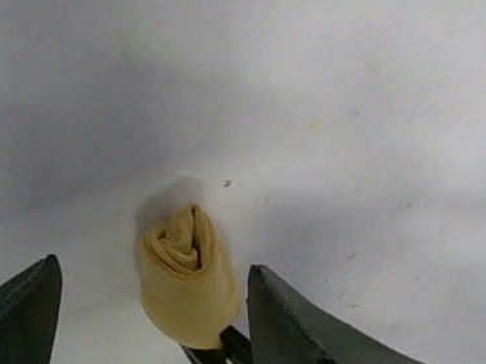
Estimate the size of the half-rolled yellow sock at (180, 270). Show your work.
Actual size ≈ 5.4 cm
Opposite edges: (157, 227), (220, 345)
Size in pixels = sqrt((220 - 157)^2 + (345 - 227)^2) = 134 px
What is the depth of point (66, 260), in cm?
19.2
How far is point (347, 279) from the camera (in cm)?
28.3
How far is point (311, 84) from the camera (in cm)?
20.0
